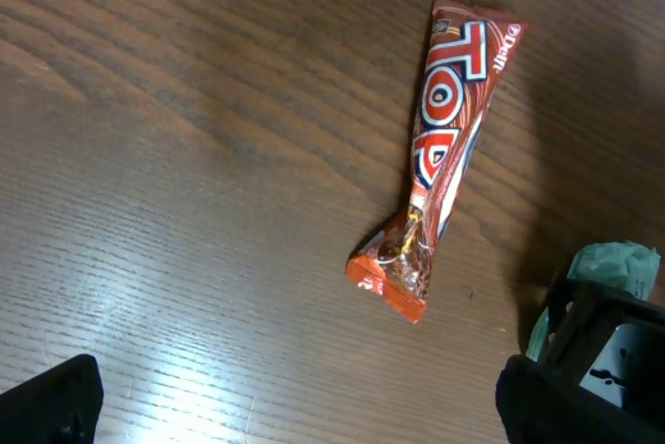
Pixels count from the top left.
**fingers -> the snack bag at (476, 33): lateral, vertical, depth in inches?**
Move the gripper 3.6 inches right, 2.8 inches up and 6.6 inches forward.

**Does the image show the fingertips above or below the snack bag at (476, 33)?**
In the image, the fingertips are below the snack bag at (476, 33).

